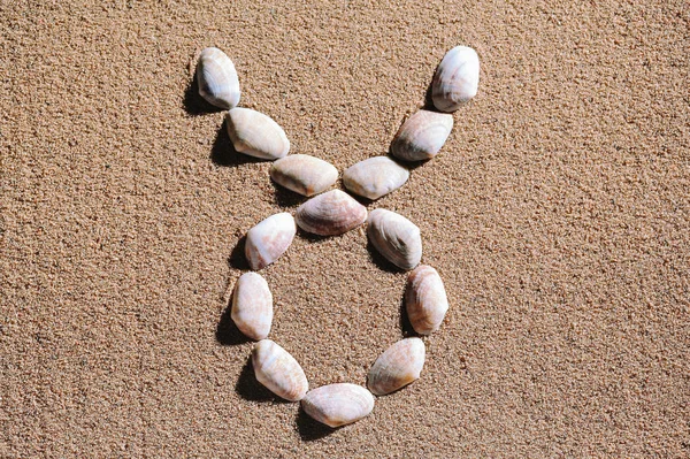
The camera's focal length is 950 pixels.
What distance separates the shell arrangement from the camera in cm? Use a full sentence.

The picture puts the shell arrangement at a depth of 42.8 centimetres.

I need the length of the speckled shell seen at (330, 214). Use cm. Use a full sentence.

Taking its longest dimension, the speckled shell seen at (330, 214) measures about 3.2 centimetres.

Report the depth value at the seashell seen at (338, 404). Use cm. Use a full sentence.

The distance between the lens and the seashell seen at (338, 404) is 42.5 centimetres.

